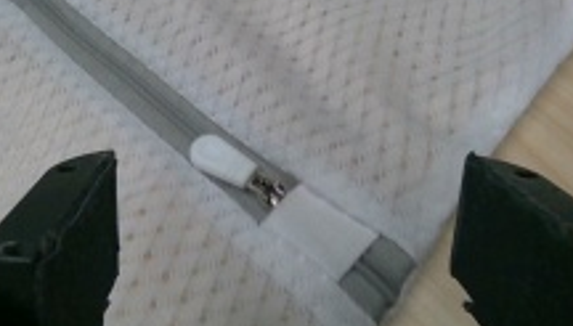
1. How far does the camera sit from the point at 248,178 in cm? Roughly is fine.
Depth: 16 cm.
2. How far does the camera sit from the bag at 359,3 in cm? Roughly is fine.
Depth: 19 cm.
3. How far does the camera sit from the point at 72,3 in cm? Roughly is fine.
Depth: 19 cm.
4. How far does the camera sit from the point at 335,94 in cm? Roughly is fine.
Depth: 17 cm.
